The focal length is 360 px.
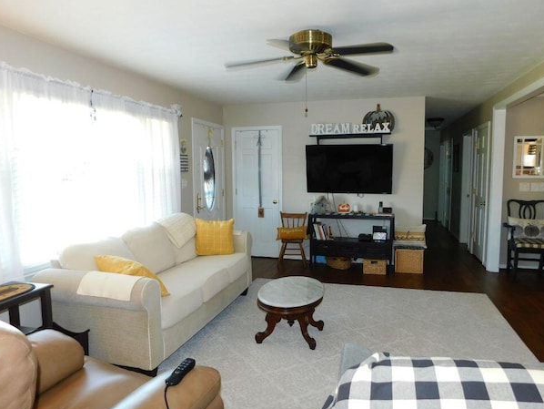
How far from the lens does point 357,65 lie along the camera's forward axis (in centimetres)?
268

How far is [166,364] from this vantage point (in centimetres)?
276

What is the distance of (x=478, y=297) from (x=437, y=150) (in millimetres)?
6283

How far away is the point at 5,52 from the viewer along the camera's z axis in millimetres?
2611

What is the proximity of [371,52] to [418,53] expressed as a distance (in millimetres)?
1041

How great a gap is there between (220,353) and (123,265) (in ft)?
3.32

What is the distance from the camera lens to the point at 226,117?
594 centimetres

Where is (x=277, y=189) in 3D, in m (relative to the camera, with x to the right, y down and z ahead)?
(0.08, -0.25, 5.80)

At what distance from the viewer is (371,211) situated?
5.41 metres

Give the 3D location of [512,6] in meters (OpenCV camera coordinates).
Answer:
(1.50, -1.23, 2.23)

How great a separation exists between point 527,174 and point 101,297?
5419mm

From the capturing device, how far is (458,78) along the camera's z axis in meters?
4.07

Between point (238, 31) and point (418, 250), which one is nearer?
point (238, 31)

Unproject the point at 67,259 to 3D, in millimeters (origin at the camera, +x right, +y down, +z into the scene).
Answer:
(-1490, 398, 2683)

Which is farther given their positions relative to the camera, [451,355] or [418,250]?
[418,250]

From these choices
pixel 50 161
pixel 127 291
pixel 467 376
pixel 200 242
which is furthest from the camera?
pixel 200 242

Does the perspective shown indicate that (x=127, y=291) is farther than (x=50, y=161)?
No

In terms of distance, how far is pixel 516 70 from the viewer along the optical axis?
3.72m

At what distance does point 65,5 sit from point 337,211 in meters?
4.15

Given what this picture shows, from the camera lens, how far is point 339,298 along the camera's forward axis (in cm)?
402

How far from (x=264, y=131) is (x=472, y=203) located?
374 cm

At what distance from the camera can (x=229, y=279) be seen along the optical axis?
11.7ft

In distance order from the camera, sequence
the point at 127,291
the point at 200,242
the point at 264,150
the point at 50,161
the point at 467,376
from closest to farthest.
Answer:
the point at 467,376 → the point at 127,291 → the point at 50,161 → the point at 200,242 → the point at 264,150
